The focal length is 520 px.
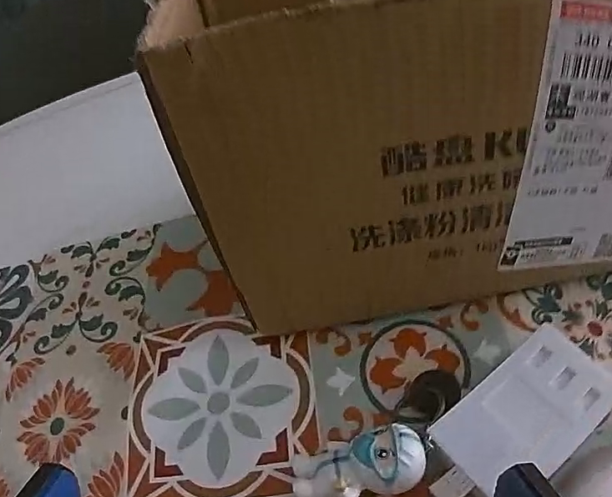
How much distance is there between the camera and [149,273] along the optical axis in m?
0.304

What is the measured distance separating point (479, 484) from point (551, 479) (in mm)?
29

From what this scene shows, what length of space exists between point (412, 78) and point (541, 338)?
0.122 meters

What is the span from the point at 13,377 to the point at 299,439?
184 mm

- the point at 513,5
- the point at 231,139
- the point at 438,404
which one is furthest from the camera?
the point at 438,404

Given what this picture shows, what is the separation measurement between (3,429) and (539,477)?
0.274 metres

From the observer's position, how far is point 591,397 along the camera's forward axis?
179 mm

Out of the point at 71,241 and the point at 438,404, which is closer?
the point at 438,404

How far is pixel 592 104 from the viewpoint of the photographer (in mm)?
164

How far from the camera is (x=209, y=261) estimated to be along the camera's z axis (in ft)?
0.987

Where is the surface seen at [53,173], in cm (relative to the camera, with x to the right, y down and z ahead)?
(-23.0, -7.6, 43.2)

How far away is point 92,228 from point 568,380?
0.319 m

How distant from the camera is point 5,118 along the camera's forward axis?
0.612 m

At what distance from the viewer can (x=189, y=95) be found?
0.155m

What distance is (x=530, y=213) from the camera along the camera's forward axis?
200mm

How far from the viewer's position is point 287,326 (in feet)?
0.793

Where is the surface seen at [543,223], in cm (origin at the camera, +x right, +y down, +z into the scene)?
(10.2, -1.3, 20.5)

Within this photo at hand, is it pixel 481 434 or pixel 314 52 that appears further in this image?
pixel 481 434

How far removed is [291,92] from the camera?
0.157 m

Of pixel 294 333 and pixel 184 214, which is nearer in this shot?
pixel 294 333

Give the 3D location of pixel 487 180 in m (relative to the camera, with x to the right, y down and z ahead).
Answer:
(0.069, -0.027, 0.188)

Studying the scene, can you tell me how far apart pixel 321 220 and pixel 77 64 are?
0.544 meters

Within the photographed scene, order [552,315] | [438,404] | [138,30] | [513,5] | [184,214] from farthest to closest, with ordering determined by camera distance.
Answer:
1. [138,30]
2. [184,214]
3. [552,315]
4. [438,404]
5. [513,5]
